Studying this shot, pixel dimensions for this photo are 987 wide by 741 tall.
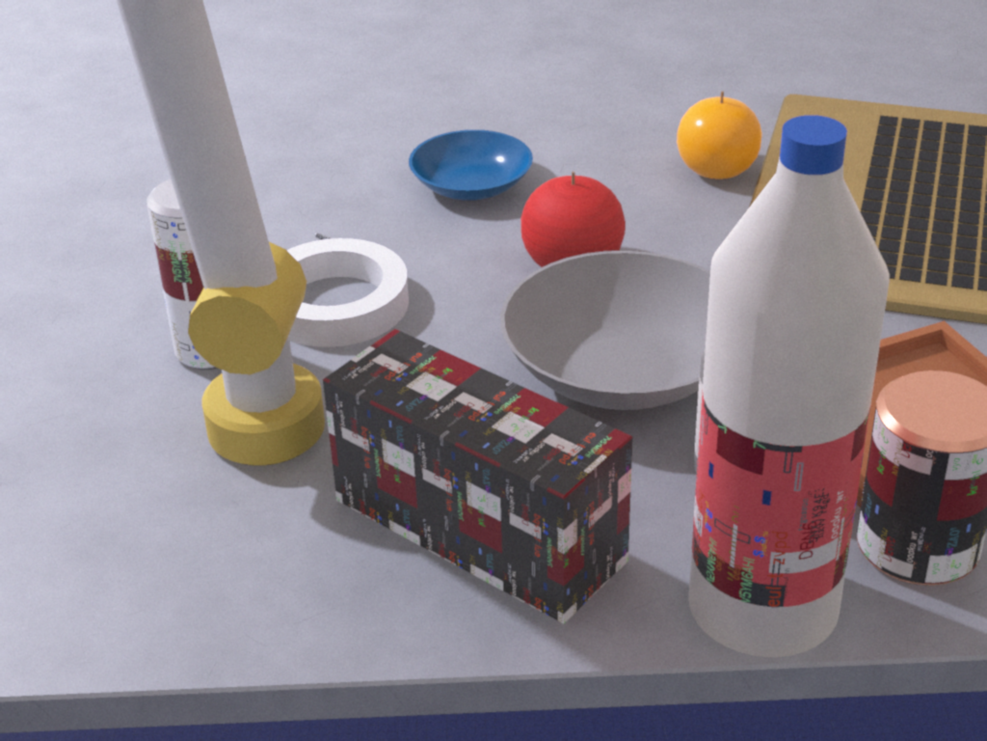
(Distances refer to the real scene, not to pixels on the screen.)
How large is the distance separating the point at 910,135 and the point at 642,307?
36.0 centimetres

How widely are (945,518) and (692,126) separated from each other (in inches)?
19.64

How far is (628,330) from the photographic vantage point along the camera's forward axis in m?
1.129

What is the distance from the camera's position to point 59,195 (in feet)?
4.333

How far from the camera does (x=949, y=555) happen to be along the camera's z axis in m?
0.899

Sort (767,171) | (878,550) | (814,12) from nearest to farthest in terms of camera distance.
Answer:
1. (878,550)
2. (767,171)
3. (814,12)

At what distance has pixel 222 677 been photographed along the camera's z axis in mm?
875

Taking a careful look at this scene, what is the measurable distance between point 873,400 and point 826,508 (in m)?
0.262

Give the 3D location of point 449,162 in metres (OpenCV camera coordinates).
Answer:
(-0.038, -0.180, 1.334)

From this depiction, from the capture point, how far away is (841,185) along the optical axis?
0.735 meters

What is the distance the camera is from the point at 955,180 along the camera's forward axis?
1.274 metres

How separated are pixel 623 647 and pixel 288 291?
308 millimetres

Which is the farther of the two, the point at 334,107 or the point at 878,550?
the point at 334,107

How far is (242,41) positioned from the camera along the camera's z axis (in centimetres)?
156.3

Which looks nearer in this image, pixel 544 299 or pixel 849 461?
pixel 849 461

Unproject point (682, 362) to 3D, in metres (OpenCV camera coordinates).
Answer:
(0.135, -0.006, 1.096)

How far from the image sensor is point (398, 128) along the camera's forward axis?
1.401 metres
